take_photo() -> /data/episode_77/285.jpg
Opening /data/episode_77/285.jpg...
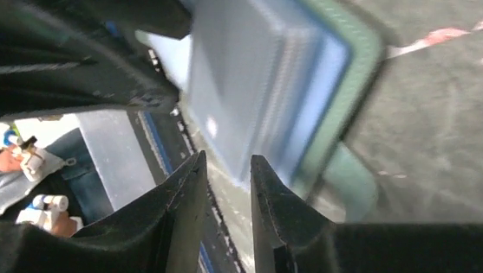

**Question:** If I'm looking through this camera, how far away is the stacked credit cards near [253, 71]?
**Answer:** 134 millimetres

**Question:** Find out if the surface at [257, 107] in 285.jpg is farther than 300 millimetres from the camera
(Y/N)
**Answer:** N

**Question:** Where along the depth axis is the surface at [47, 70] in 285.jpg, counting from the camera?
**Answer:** 133 millimetres

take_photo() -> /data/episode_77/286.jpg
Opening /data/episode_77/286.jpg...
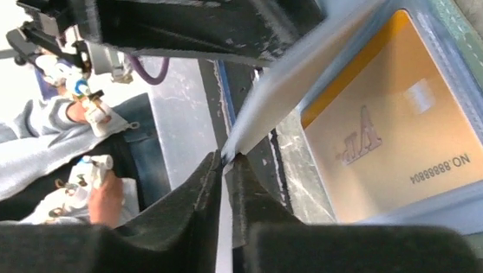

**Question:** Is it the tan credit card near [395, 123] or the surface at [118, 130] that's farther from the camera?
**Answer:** The surface at [118, 130]

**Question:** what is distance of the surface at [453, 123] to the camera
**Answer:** 117 millimetres

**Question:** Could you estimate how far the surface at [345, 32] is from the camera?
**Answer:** 132 millimetres

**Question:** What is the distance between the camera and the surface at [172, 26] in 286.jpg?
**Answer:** 141 millimetres

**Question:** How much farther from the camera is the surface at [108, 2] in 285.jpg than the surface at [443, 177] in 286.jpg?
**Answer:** 44 millimetres

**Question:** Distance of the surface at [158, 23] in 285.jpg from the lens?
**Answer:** 177 millimetres

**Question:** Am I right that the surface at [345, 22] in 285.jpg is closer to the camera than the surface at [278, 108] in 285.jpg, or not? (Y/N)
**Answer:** Y

